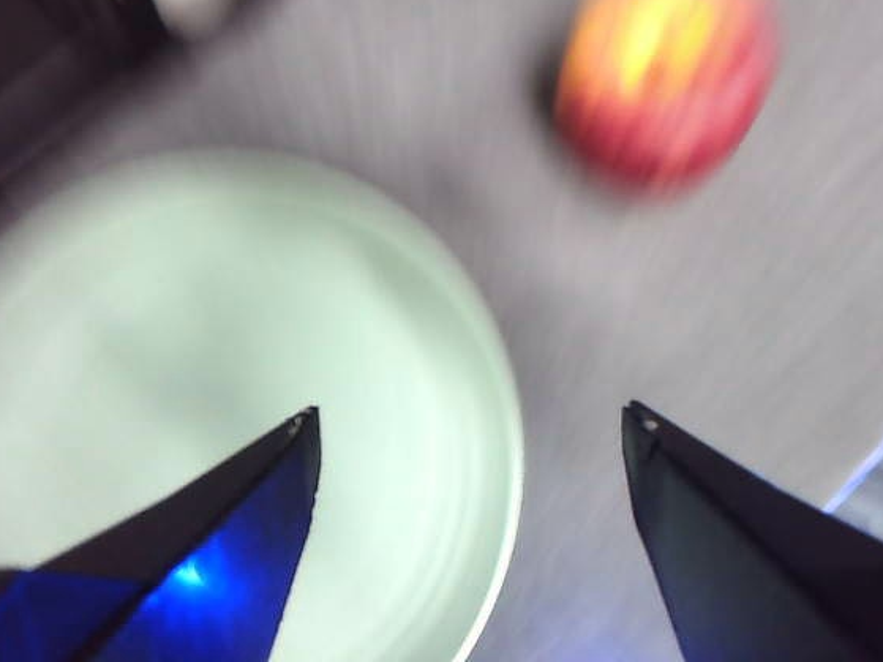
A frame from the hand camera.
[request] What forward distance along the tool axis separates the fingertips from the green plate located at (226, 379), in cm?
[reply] 11.6 cm from the fingertips.
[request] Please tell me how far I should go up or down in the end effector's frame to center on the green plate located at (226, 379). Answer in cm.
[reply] Move 5.1 cm down.
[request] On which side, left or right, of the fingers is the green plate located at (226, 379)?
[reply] Looks like left.
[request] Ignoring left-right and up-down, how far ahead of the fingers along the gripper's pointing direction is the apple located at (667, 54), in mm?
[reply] It's 120 mm.
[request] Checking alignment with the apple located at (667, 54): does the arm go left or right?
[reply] The answer is right.
